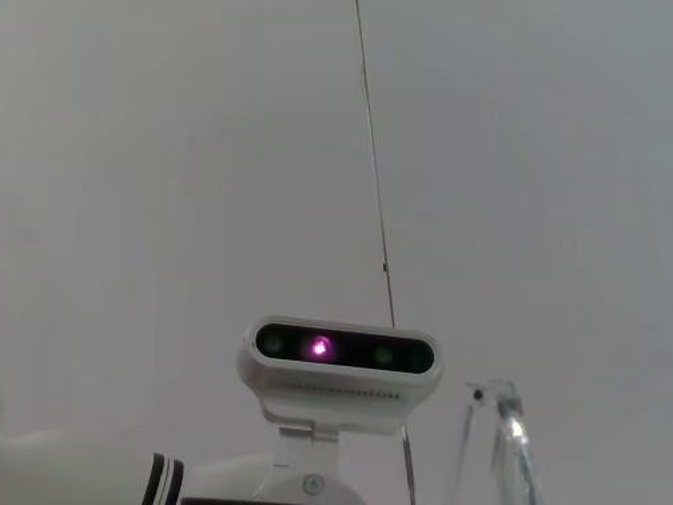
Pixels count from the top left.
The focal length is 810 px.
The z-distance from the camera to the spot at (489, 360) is 752 millimeters.
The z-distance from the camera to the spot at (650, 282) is 744 millimeters.
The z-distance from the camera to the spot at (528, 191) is 741 millimeters.
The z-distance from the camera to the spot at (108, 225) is 749 millimeters.
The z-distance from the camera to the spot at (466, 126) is 737 millimeters.
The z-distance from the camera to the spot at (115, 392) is 757 millimeters.
